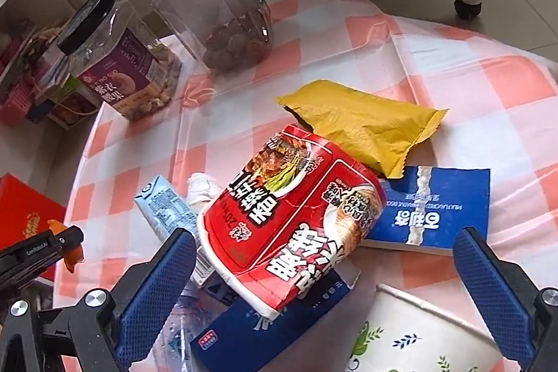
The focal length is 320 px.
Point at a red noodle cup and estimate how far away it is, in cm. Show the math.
Position in the image: (296, 219)
Endpoints: (216, 271), (349, 154)
Apparent size = √((349 − 216)² + (271 − 154)²) = 177 px
Real size ≈ 8.6 cm
Depth = focal length × real size ÷ apparent size = 320 × 8.6 ÷ 177 = 15.5 cm
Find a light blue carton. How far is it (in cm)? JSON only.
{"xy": [164, 209], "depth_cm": 21.5}
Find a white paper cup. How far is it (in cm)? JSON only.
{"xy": [409, 364], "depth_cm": 12.2}
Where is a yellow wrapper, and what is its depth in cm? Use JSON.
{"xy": [368, 121], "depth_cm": 22.4}
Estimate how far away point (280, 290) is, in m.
0.123
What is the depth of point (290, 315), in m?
0.148
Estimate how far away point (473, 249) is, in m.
0.094
